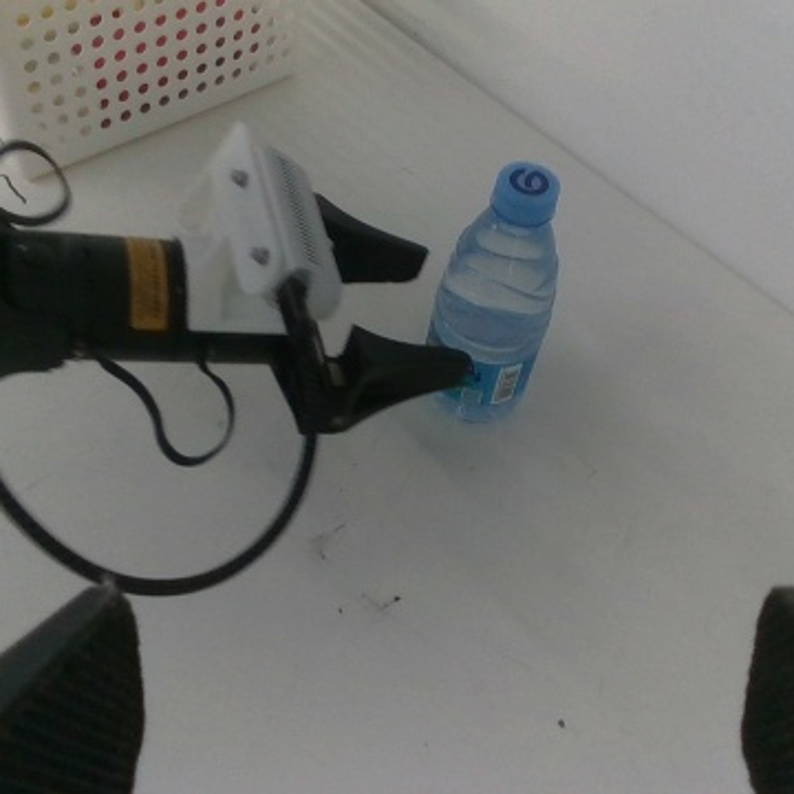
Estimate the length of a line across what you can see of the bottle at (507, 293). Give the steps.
Real size ≈ 5.8 cm
Edge pixels: (443, 278), (552, 305)
Size in pixels = √((552 - 443)² + (305 - 278)²) = 112 px
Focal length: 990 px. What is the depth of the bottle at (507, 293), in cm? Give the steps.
Distance from the camera = focal length · real size / size in pixels = 990 · 5.8 / 112 = 51.3 cm
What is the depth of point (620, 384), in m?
0.629
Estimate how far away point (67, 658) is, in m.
0.098
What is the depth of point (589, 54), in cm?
70.6
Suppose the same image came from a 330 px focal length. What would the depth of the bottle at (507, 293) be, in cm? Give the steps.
Distance from the camera = focal length · real size / size in pixels = 330 · 5.8 / 112 = 17.1 cm
